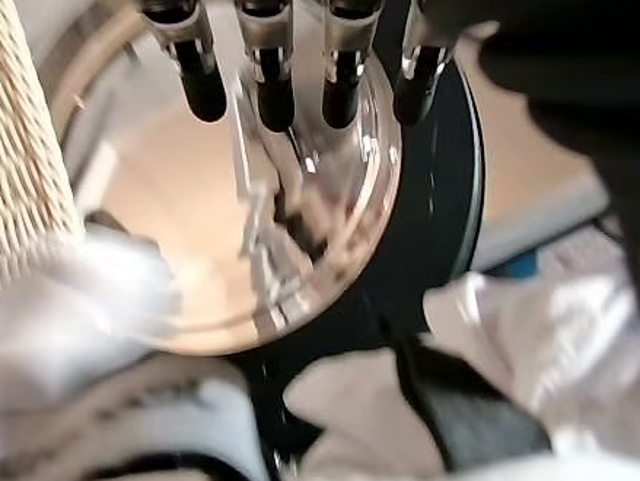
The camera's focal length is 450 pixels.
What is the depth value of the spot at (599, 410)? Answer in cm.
~12.3 centimetres
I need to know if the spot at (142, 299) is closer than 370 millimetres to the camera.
yep
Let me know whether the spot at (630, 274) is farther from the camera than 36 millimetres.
yep
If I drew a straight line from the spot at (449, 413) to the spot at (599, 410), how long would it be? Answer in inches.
~2.1 inches
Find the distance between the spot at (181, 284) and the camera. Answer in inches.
~9.1 inches
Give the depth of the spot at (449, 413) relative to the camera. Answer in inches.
~3.8 inches
